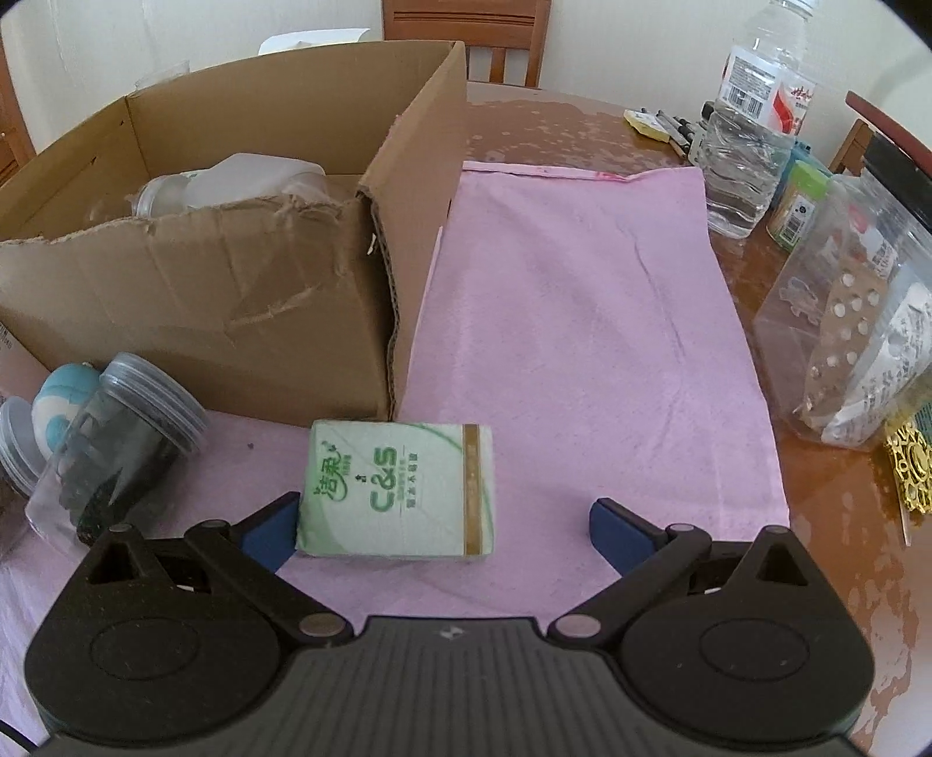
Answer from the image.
Q: Report the depth value at the dark-filled jar. Tell me briefly.
A: About 0.120 m from the camera.
Q: Can you estimate how wide the green tissue pack actually is? Tell me briefly.
A: Somewhere near 0.057 m.
Q: the depth at the green tissue pack? Tell me briefly.
A: 0.124 m, roughly.
